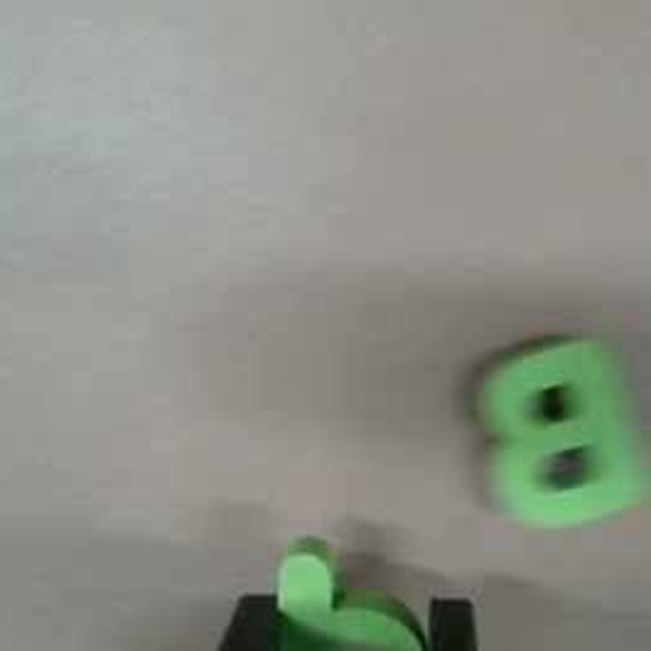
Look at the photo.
Input: distance from camera to the small green letter at pixel x=571, y=465?
Output: 173 millimetres
Input: Any idea how wide the small green letter at pixel x=571, y=465 is?
Output: 25 millimetres
